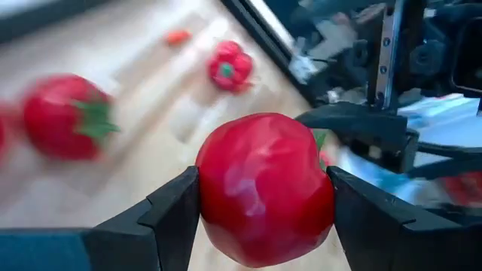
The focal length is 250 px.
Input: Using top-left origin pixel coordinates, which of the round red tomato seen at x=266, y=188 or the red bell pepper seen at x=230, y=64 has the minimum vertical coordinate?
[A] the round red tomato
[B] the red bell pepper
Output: B
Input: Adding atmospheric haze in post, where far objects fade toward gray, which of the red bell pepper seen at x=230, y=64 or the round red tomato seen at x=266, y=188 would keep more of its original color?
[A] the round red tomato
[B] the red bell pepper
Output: A
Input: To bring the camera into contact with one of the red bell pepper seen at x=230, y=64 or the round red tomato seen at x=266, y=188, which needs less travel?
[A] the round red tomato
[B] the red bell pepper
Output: A
